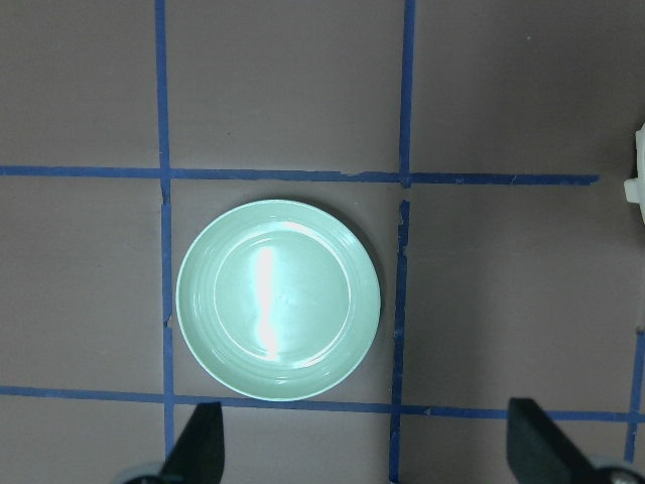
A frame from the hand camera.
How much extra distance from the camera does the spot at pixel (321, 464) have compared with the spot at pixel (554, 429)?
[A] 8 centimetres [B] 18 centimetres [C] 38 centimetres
C
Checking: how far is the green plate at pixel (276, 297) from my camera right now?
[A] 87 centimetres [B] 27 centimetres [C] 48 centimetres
C
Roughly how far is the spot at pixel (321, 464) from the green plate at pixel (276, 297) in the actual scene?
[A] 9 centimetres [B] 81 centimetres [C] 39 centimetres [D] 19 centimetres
D
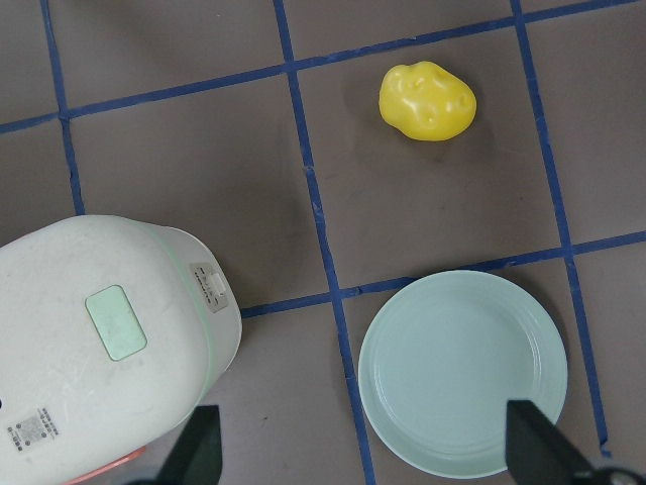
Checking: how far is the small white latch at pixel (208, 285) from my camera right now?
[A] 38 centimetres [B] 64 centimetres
A
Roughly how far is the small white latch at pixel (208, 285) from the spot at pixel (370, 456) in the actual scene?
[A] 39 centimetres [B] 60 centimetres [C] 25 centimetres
C
